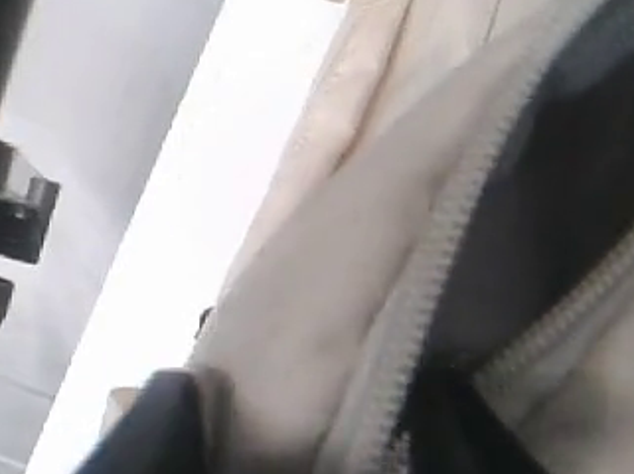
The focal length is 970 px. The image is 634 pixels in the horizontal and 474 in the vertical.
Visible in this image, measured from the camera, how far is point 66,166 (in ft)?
2.328

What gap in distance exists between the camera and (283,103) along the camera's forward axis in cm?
57.9

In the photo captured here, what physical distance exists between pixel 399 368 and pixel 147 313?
509 mm

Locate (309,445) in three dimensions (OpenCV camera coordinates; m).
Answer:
(-0.001, 0.022, 0.103)

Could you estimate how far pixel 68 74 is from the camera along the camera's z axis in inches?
27.85

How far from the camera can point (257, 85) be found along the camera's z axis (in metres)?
0.619

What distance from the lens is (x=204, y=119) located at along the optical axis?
661 mm

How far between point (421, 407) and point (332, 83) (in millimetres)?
303

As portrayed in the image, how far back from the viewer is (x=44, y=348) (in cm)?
70.4

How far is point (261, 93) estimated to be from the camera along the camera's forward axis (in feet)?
2.000

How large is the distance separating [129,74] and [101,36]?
3.5cm

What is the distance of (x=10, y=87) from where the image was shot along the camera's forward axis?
679 millimetres

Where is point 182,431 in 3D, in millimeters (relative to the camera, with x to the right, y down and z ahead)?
(-14, 20, 100)

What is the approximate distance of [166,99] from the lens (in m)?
0.762

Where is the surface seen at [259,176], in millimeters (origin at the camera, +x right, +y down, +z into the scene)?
(-33, -35, 563)
